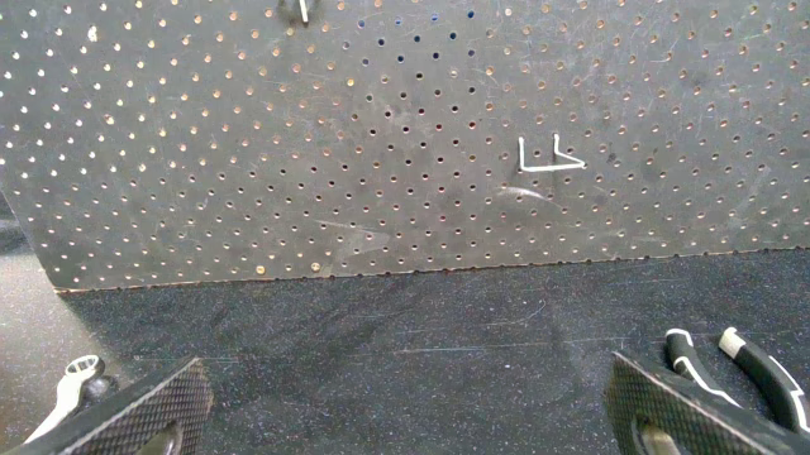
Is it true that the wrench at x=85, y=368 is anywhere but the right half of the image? yes
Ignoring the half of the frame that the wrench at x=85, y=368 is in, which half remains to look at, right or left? right
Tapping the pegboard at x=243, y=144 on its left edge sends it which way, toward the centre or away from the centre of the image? toward the centre
